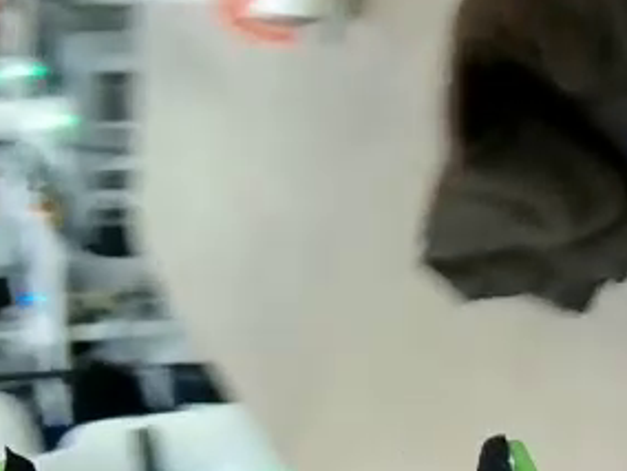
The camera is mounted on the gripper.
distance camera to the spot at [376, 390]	44 centimetres
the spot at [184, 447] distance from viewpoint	80 centimetres
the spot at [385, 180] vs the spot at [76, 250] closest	the spot at [385, 180]
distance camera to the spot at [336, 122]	46 centimetres
